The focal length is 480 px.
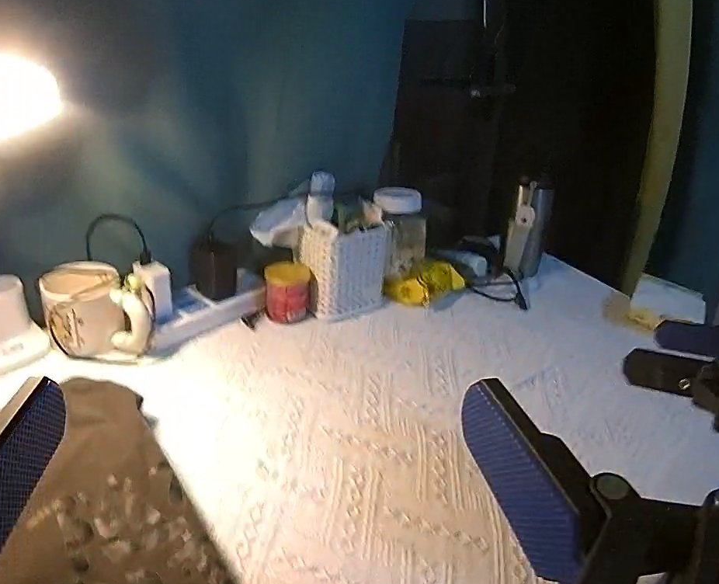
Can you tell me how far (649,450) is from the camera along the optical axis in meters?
0.396

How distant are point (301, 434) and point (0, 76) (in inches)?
15.59

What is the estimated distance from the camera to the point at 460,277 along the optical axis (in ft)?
2.115

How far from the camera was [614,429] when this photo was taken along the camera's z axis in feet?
1.388

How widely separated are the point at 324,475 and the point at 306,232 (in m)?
0.298

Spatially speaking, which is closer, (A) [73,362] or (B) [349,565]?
(B) [349,565]

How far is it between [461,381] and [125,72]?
460 mm

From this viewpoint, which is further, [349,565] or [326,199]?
[326,199]

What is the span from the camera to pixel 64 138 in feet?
1.272

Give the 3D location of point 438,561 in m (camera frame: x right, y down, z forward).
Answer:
(0.064, 0.192, 0.301)

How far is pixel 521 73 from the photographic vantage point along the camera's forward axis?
753 millimetres

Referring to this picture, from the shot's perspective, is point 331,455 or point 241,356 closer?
point 331,455

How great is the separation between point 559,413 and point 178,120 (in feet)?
1.610

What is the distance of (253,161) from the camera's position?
1.680 feet

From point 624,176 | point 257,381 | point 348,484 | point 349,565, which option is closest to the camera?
point 349,565

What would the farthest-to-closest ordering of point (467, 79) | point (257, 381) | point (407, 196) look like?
point (467, 79)
point (407, 196)
point (257, 381)

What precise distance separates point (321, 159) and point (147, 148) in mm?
204

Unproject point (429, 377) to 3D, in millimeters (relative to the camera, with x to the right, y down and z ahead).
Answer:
(75, 89, 496)

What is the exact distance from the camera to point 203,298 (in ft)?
1.791

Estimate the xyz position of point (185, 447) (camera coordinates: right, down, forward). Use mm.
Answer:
(-141, 135, 371)

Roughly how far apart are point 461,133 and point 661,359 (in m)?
0.476

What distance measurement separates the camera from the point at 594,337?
577 mm

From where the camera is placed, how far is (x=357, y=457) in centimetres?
38.8
